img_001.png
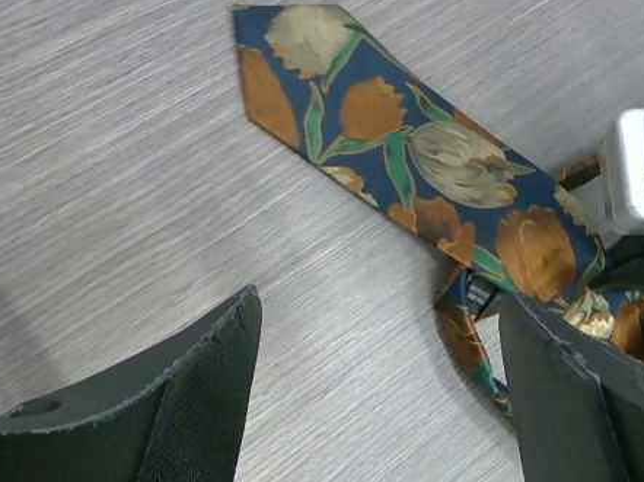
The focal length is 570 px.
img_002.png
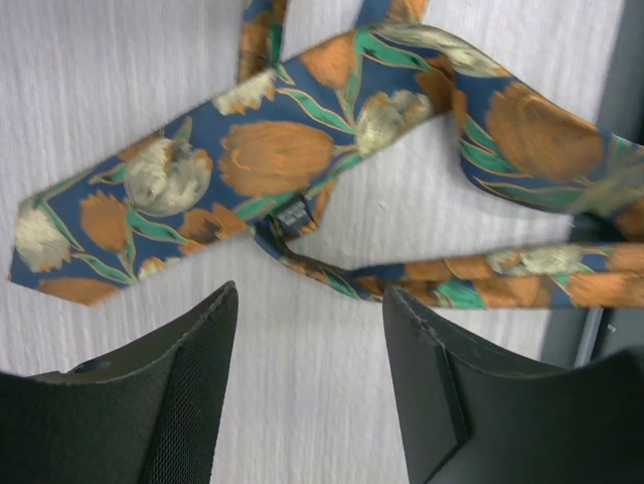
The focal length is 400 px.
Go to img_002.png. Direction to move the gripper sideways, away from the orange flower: left.
